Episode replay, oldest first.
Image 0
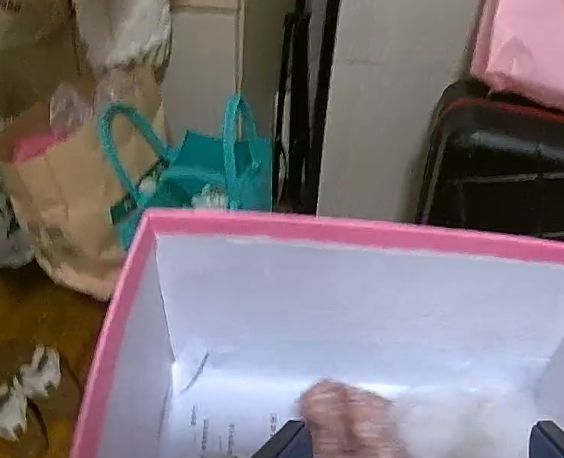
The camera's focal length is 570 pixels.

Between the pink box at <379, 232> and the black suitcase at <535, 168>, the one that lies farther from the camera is the black suitcase.
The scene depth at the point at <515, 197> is 79.6 cm.
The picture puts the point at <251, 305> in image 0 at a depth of 25.2 cm.
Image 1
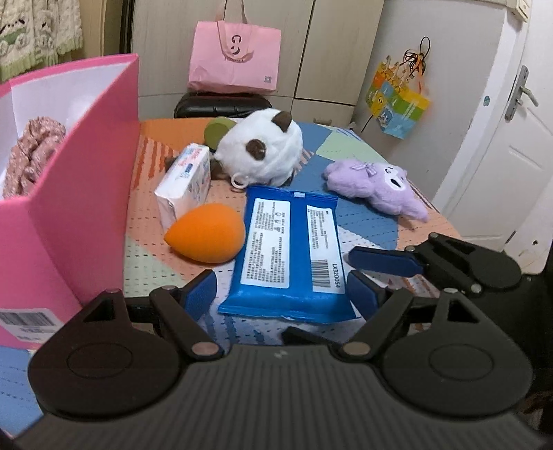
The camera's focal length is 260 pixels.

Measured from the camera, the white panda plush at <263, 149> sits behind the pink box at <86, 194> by 11.9 cm.
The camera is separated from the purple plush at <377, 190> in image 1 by 24.3 cm.
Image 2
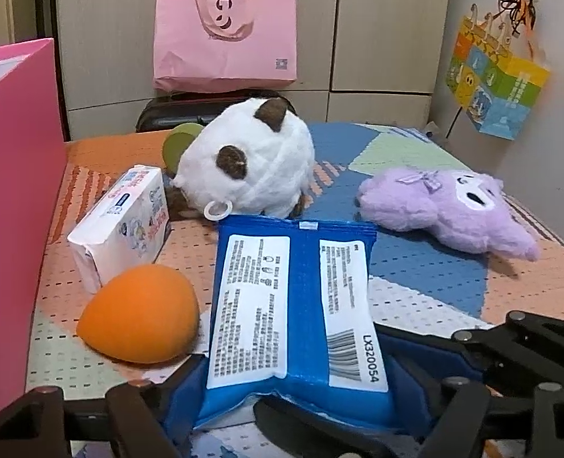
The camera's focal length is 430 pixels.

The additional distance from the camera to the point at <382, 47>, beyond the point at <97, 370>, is 93.0 cm.
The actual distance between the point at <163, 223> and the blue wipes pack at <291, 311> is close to 10.7 cm.
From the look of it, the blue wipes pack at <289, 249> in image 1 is 18.0 cm from the camera.
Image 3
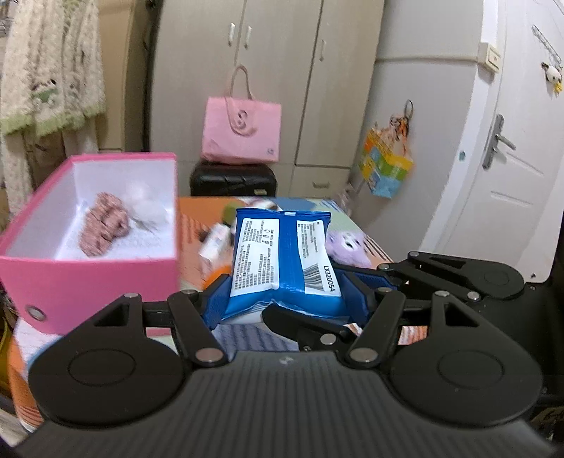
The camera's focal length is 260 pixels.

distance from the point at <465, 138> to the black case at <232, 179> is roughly 88.4 cm
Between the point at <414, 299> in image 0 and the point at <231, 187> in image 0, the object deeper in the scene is the point at <231, 187> in image 0.
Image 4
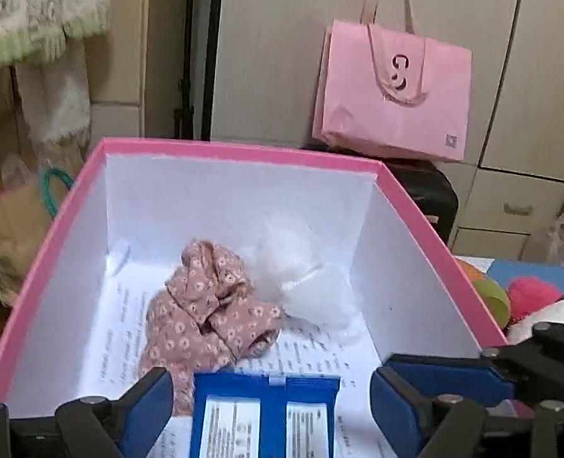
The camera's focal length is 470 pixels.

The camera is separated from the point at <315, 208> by 35.2 cm.
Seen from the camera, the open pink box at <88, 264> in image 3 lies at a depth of 16.7 cm.
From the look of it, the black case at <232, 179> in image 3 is 101.3 cm from the camera.
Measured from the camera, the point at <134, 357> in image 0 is 20.4 cm away.
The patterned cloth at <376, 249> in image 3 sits 47.0 cm from the camera.
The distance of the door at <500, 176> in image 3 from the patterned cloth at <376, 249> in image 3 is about 82.8 cm.
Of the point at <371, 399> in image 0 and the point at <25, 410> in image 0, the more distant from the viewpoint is the point at <25, 410> in image 0.
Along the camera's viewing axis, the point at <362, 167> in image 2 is 34.6 cm out.
